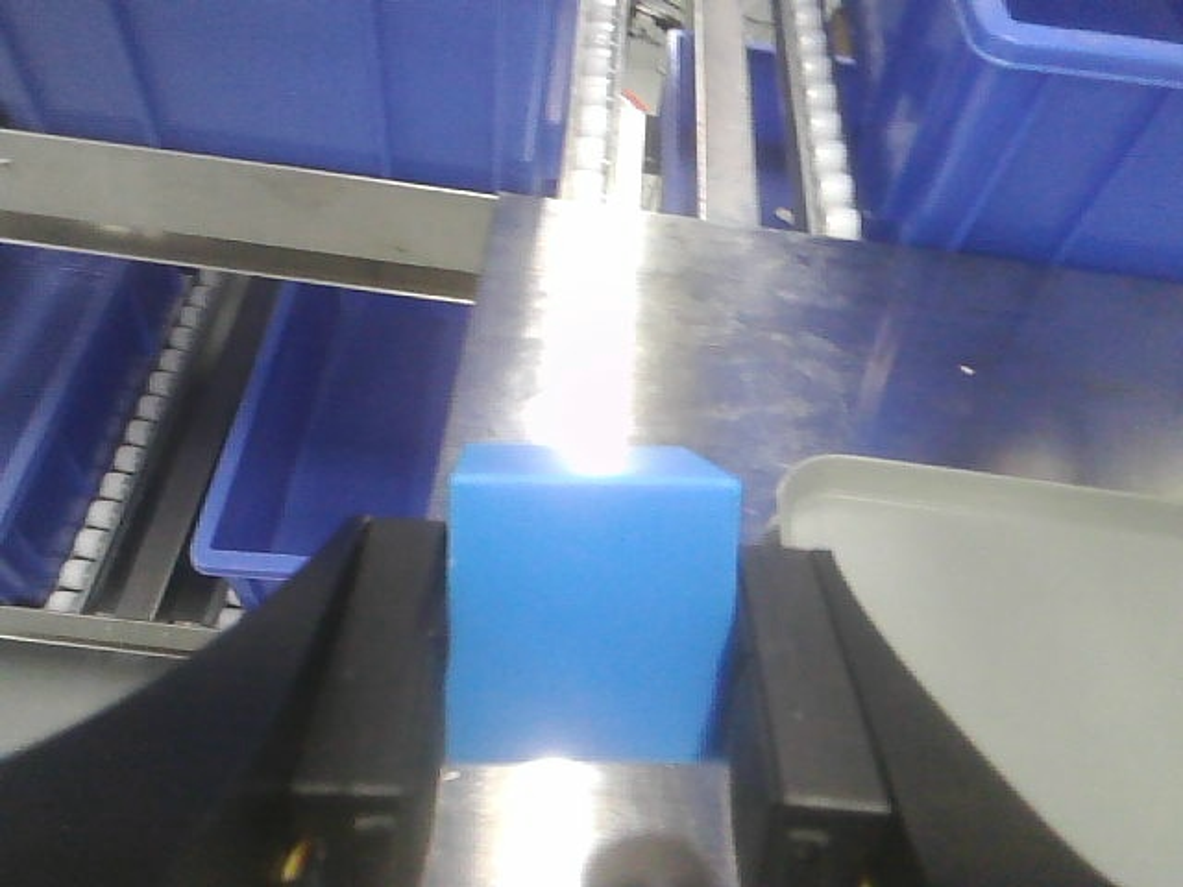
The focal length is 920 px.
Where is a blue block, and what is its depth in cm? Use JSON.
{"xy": [594, 581], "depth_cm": 10.5}
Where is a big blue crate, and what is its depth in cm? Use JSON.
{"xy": [1017, 124], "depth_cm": 48.3}
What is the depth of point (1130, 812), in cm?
31.4
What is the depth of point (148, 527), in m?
1.003
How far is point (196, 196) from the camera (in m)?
0.565
